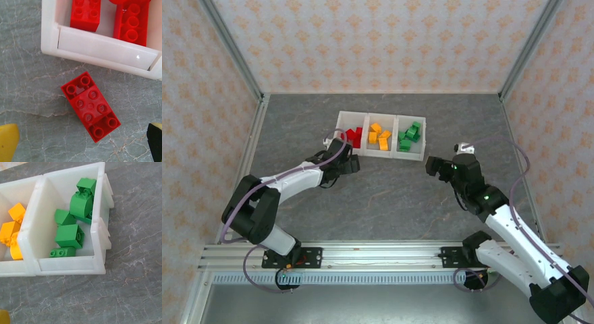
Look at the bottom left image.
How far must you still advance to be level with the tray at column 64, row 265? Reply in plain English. In the gripper's forward direction, the gap from the tips to the tray at column 64, row 265 measures 17.3 centimeters.
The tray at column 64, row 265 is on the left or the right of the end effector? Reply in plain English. The side of the gripper that the tray at column 64, row 265 is on is the left.
